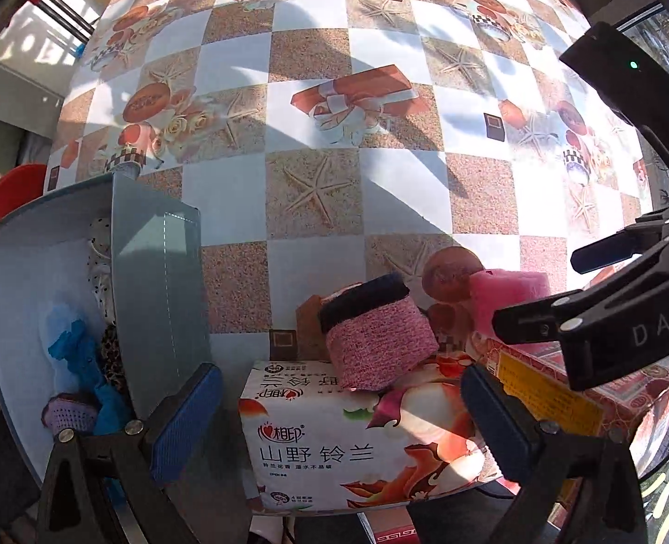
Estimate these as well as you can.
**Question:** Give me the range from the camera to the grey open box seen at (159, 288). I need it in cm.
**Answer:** That's 12.7 centimetres.

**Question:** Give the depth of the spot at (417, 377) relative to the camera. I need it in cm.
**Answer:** Maybe 15.5 centimetres.

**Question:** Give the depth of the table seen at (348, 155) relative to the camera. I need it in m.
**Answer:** About 0.190 metres.

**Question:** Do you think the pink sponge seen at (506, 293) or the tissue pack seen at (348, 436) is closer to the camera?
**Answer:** The nearer one is the tissue pack.

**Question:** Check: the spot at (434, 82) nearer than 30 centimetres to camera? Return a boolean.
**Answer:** true

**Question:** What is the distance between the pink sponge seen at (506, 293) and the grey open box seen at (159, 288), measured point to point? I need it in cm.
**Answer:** It's about 19.9 centimetres.

